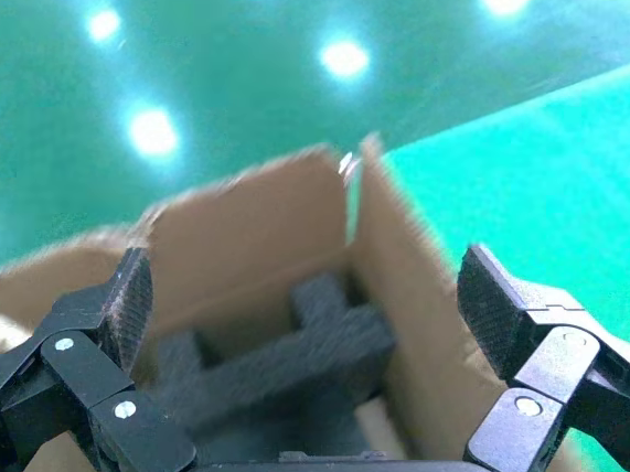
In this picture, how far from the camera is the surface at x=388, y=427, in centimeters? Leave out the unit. 43.0
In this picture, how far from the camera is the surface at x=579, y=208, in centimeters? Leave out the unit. 50.2
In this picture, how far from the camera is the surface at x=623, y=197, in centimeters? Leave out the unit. 50.8
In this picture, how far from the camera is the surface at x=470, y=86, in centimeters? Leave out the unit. 57.3
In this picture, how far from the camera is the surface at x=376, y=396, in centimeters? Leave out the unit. 44.0
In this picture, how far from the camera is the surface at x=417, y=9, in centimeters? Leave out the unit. 62.9
